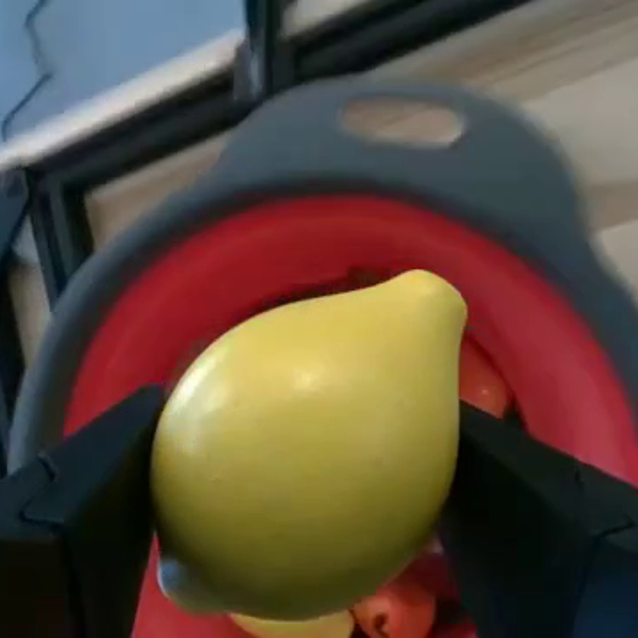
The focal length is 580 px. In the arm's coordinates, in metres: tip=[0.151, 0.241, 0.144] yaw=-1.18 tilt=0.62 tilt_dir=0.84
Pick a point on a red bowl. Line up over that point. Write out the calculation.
Red bowl: at (376, 204)
Where the gripper would land: (291, 423)
Error right in the picture ≈ 0.016 m
Error up in the picture ≈ 0.065 m
Picture right, in the arm's axes = (cos(yaw), sin(yaw)) = (cos(-1.18), sin(-1.18)) = (0.381, -0.925)
Picture up, in the arm's axes = (-sin(yaw), cos(yaw)) = (0.925, 0.381)
Move = error right · picture right + error up · picture up = 0.016 · (0.381, -0.925) + 0.065 · (0.925, 0.381) = (0.066, 0.010) m
New position = tip + move = (0.151, 0.241) + (0.066, 0.010) = (0.217, 0.251) m
Distance to move = √(0.066² + 0.010²) = 0.067 m
Lined up before moving (within 0.02 m)? 0.067 ≥ 0.02, so no
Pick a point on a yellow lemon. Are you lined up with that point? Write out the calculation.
Yellow lemon: at (305, 445)
Where the gripper would land: (291, 423)
Error right in the picture ≈ 0.009 m
Error up in the picture ≈ -0.004 m
Picture right, in the arm's axes = (cos(yaw), sin(yaw)) = (cos(-1.18), sin(-1.18)) = (0.381, -0.925)
Picture up, in the arm's axes = (-sin(yaw), cos(yaw)) = (0.925, 0.381)
Move = error right · picture right + error up · picture up = 0.009 · (0.381, -0.925) + (-0.004) · (0.925, 0.381) = (0.000, -0.010) m
New position = tip + move = (0.151, 0.241) + (0.000, -0.010) = (0.151, 0.231) m
Distance to move = √(0.000² + (-0.010)²) = 0.010 m
Lined up (within 0.02 m)? 0.010 < 0.02, so yes
